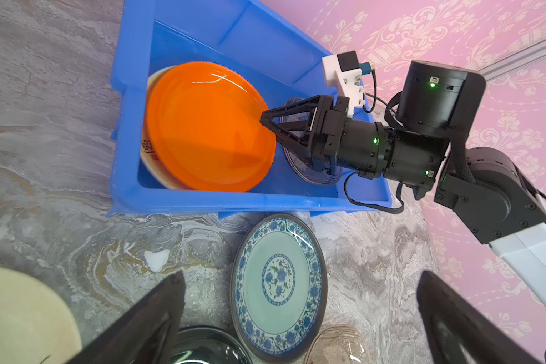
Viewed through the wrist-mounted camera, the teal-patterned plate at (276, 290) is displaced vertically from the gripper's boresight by 0.192 m down.
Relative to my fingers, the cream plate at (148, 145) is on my left.
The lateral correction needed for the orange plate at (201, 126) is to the left.
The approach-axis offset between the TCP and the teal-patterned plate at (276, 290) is 0.128 m.
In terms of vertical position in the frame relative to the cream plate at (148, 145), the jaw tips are further down.
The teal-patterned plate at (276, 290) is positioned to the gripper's left.
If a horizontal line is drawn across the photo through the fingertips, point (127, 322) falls below it.
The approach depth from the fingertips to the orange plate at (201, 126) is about 0.194 m.
